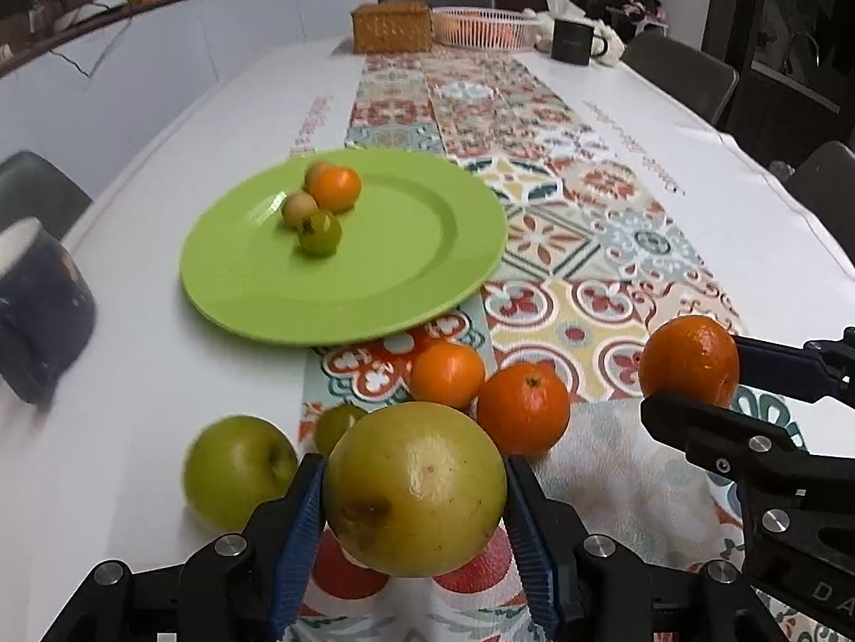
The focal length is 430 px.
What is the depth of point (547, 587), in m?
0.067
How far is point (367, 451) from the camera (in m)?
0.096
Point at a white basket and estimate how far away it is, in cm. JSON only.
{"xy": [483, 28], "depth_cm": 68.9}
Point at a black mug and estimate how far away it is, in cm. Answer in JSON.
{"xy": [574, 40], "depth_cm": 65.9}
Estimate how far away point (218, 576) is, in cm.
6.5
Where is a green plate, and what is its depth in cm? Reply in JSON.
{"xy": [405, 271], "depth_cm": 25.9}
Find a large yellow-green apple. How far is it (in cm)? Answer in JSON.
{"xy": [416, 490], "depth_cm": 9.0}
